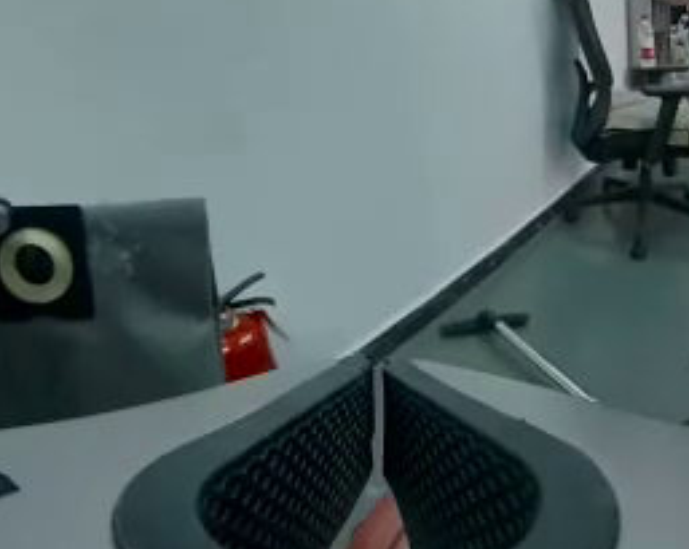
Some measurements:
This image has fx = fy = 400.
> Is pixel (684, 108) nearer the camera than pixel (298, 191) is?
no
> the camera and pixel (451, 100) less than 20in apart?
no
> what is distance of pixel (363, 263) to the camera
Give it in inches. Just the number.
40.1
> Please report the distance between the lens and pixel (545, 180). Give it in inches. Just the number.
59.3
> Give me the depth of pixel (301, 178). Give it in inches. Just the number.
32.6
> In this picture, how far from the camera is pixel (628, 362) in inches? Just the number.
37.4
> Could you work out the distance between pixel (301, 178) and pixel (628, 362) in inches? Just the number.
37.6
